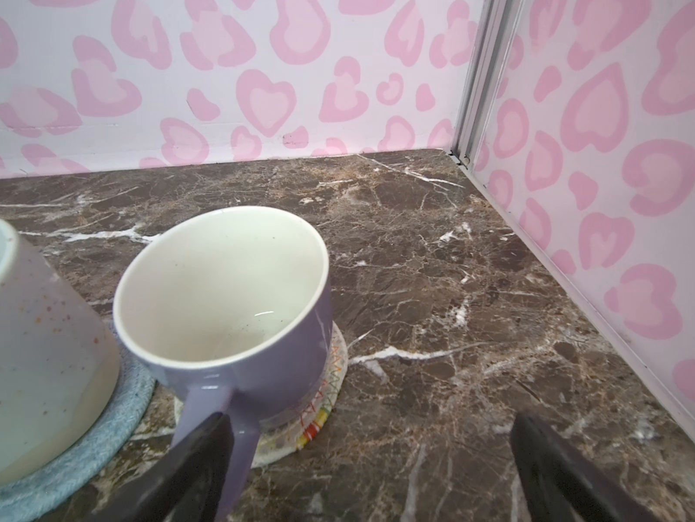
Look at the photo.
Prompt: Which is more close to camera, the surface at 629,98 or the surface at 607,423?
Response: the surface at 607,423

Prompt: What's the depth to the surface at 502,436?
Response: 169 mm

Prompt: How far does the surface at 585,352 lie from the point of view of this shot?
Response: 205 mm

